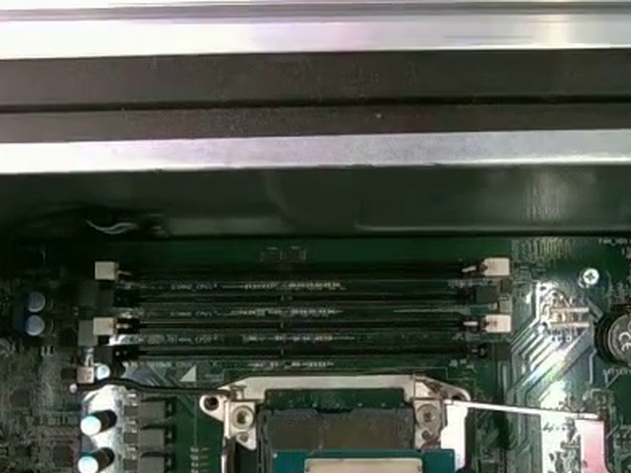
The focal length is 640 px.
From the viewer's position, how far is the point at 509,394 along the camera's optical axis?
0.239 m

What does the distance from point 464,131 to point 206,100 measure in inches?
1.61

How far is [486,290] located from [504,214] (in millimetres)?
30

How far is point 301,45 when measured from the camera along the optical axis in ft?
0.921

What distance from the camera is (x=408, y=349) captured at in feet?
0.789

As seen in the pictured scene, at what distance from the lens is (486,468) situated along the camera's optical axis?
0.772ft

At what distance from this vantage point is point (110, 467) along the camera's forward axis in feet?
0.787

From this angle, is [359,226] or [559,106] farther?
[359,226]

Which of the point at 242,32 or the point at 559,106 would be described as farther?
the point at 242,32

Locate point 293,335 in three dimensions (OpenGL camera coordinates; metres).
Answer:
(-0.008, -0.038, -0.243)

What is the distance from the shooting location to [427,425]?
9.09 inches

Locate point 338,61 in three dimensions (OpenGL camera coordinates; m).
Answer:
(0.004, 0.027, -0.102)

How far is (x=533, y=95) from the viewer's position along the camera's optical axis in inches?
3.95

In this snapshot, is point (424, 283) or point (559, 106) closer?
point (559, 106)

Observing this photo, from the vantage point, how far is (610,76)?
100 mm

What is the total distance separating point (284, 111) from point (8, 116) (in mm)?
44

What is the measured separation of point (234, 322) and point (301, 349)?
2.8 cm
